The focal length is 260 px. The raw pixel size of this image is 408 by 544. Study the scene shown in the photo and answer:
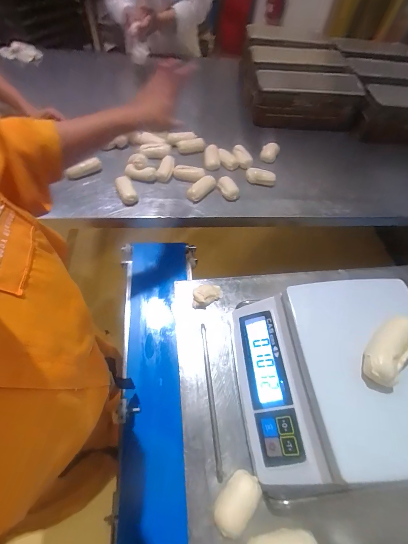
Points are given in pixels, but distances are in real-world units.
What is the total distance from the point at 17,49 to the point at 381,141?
5.098 ft

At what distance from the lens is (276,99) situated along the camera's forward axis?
873mm

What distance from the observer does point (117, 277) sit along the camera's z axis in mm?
819

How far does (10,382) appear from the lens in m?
0.188

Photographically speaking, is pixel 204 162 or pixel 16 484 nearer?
pixel 16 484

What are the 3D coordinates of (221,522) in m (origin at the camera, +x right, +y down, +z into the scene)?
(0.021, 0.306, 0.322)

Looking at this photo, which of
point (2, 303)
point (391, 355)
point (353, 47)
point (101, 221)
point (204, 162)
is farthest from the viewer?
point (353, 47)

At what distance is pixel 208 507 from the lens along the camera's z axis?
0.346 metres

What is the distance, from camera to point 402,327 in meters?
0.315

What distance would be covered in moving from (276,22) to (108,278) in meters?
1.585

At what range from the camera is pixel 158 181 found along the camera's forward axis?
796mm

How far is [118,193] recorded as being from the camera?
0.738 m

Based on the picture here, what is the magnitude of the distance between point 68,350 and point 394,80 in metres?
1.201

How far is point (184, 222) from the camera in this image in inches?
28.91

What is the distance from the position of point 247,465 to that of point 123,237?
2.037ft

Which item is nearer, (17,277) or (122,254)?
(17,277)

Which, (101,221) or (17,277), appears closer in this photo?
(17,277)

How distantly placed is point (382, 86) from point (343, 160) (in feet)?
0.773

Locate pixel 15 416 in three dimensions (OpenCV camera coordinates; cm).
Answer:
(-13.7, 10.5, 19.1)

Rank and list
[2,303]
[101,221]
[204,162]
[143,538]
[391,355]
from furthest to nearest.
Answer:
[204,162]
[101,221]
[143,538]
[391,355]
[2,303]

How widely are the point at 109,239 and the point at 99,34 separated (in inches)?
76.33

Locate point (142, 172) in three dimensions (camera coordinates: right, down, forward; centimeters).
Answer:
(-18.7, -30.0, 79.4)

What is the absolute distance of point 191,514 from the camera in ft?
1.126
